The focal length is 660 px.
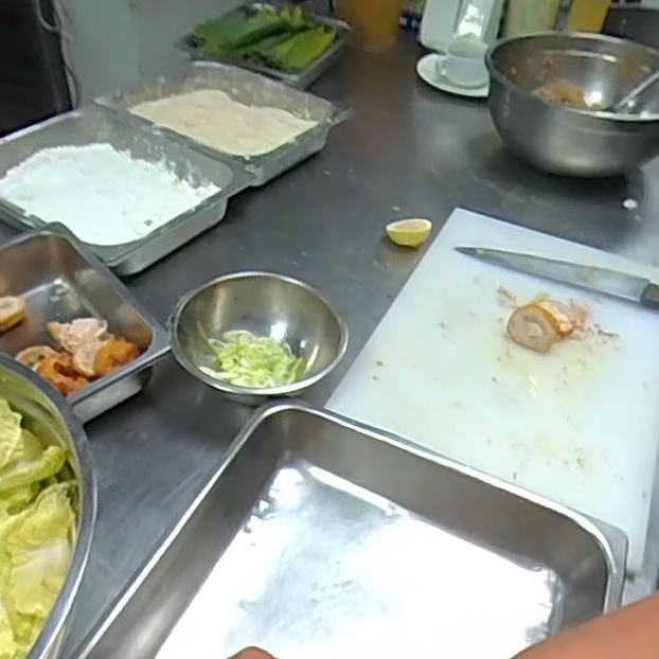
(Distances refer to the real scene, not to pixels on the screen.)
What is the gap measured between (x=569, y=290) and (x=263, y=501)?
48.3 cm

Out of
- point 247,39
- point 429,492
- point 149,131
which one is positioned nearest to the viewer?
point 429,492

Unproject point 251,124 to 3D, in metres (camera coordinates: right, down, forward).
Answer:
(-0.137, -0.361, 1.166)

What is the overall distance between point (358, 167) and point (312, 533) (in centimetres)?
66.7

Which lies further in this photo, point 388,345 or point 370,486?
point 388,345

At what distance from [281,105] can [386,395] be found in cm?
70.8

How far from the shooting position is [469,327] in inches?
30.21

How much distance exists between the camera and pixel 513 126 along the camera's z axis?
40.85 inches

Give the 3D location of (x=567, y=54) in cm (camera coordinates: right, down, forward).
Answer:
(43.8, -50.6, 122.0)

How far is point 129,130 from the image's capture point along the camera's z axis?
1.019 m

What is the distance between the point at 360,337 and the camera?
30.28 inches

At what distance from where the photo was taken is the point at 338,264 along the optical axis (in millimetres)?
869

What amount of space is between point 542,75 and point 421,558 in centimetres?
107.7

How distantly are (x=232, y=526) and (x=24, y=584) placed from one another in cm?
18.4

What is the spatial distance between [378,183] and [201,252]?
33.8 centimetres

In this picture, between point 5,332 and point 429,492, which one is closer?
point 429,492

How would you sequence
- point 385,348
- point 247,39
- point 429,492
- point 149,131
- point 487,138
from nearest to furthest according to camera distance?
point 429,492 → point 385,348 → point 149,131 → point 487,138 → point 247,39

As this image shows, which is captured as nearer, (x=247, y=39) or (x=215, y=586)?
(x=215, y=586)

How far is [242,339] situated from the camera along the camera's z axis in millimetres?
728

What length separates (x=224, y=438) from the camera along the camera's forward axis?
0.693 m

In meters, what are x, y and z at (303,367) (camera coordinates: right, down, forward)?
(-0.028, 0.041, 0.717)

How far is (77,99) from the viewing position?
7.930 ft

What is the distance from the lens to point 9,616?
412 mm
